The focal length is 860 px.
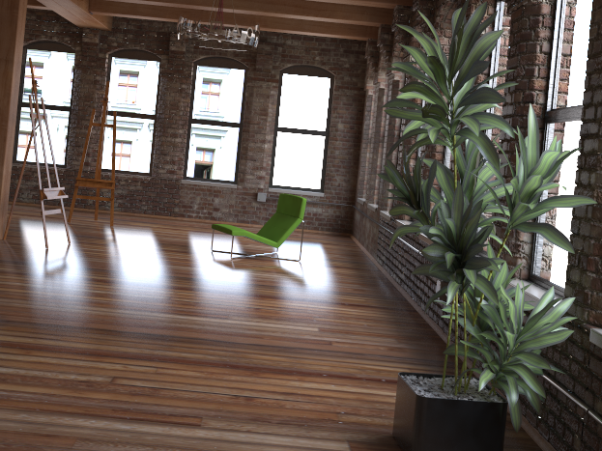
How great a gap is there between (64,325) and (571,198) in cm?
364

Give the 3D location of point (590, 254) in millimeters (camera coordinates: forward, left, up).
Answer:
(3960, -1318, -128)

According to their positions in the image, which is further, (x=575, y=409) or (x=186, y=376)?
(x=186, y=376)

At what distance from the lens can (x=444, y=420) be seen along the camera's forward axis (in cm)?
391

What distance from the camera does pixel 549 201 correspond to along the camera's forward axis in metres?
3.74

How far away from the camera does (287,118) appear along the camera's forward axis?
14.7 m

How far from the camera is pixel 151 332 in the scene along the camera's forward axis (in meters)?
5.97

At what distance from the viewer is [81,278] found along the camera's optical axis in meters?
7.84

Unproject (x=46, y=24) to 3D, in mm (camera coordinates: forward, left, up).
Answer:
(14163, 4307, 3397)

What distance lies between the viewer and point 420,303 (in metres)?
7.90

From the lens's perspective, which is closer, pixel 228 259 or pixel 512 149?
pixel 512 149

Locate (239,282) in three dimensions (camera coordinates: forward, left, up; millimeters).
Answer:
(8530, 614, -559)

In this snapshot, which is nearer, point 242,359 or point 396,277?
point 242,359

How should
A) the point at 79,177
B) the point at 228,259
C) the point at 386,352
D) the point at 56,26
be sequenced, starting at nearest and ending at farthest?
the point at 386,352 < the point at 228,259 < the point at 79,177 < the point at 56,26

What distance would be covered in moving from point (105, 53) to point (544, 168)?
11.8m

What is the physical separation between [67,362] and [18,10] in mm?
5820

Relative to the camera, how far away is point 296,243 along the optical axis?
1261 centimetres

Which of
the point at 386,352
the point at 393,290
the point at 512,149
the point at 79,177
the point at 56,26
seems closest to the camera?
the point at 512,149

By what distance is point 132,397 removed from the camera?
4477 millimetres

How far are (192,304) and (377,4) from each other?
4.47 m

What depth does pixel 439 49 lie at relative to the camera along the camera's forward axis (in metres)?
3.79

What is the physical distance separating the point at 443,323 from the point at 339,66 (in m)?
8.27

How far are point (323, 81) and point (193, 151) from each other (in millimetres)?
2535
